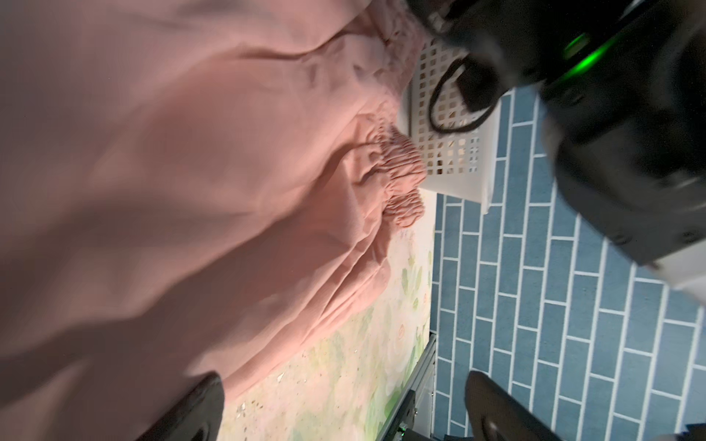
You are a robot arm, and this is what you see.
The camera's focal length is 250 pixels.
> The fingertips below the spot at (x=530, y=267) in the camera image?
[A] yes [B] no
A
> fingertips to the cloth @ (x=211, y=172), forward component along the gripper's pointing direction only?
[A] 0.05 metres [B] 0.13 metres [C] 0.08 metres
A
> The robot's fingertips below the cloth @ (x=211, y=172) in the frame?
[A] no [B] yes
B
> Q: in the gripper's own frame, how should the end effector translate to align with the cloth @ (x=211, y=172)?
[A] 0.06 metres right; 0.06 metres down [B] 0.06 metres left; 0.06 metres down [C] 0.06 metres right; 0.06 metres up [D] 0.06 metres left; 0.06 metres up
D
